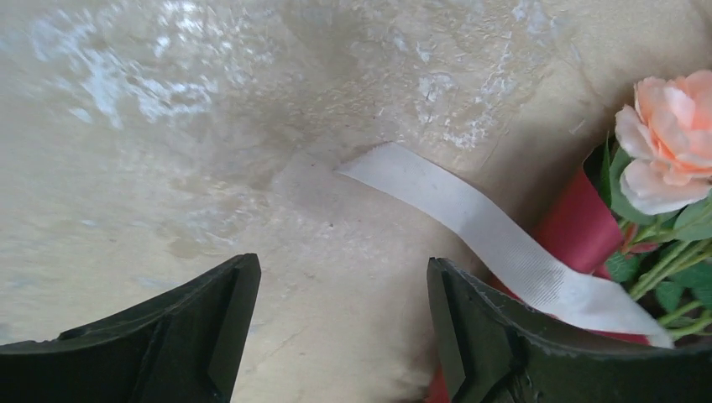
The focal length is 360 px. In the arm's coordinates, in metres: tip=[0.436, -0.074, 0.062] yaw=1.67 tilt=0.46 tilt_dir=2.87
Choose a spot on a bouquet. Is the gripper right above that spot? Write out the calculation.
Bouquet: at (651, 203)
Where the gripper would land: (330, 212)
Gap right in the image ≈ 0.147 m
Gap up in the image ≈ 0.014 m
Image right, in the arm's axes = (cos(yaw), sin(yaw)) = (cos(1.67), sin(1.67)) = (-0.099, 0.995)
Image up, in the arm's axes = (-sin(yaw), cos(yaw)) = (-0.995, -0.099)
Move = gap right · image right + gap up · image up = 0.147 · (-0.099, 0.995) + 0.014 · (-0.995, -0.099) = (-0.028, 0.145) m
New position = tip + move = (0.436, -0.074) + (-0.028, 0.145) = (0.408, 0.071) m
Distance to move = √((-0.028)² + 0.145²) = 0.148 m
Lined up (within 0.02 m)? 0.148 ≥ 0.02, so no
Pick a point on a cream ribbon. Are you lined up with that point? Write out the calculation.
Cream ribbon: at (589, 302)
Where the gripper would land: (330, 212)
Gap right in the image ≈ 0.110 m
Gap up in the image ≈ -0.024 m
Image right, in the arm's axes = (cos(yaw), sin(yaw)) = (cos(1.67), sin(1.67)) = (-0.099, 0.995)
Image up, in the arm's axes = (-sin(yaw), cos(yaw)) = (-0.995, -0.099)
Move = gap right · image right + gap up · image up = 0.110 · (-0.099, 0.995) + (-0.024) · (-0.995, -0.099) = (0.013, 0.112) m
New position = tip + move = (0.436, -0.074) + (0.013, 0.112) = (0.449, 0.038) m
Distance to move = √(0.013² + 0.112²) = 0.113 m
Lined up (within 0.02 m)? 0.113 ≥ 0.02, so no
